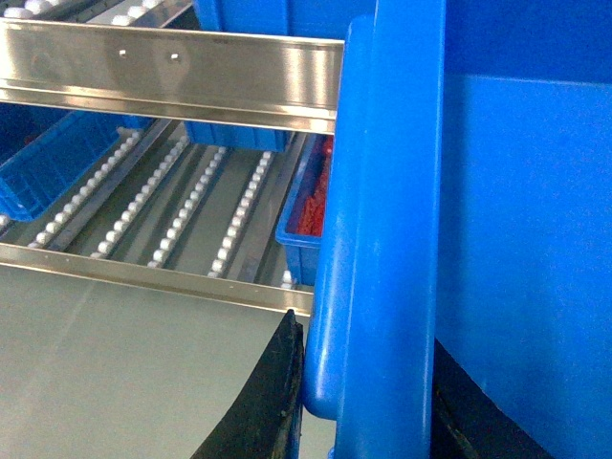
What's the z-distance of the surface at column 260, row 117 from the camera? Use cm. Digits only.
44.4
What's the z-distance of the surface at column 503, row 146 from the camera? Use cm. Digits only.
25.2
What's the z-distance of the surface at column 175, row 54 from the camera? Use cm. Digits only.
40.2
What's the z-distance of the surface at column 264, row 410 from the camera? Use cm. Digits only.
6.9
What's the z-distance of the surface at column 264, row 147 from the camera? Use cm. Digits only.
117.0
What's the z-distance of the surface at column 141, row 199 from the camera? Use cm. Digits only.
99.1
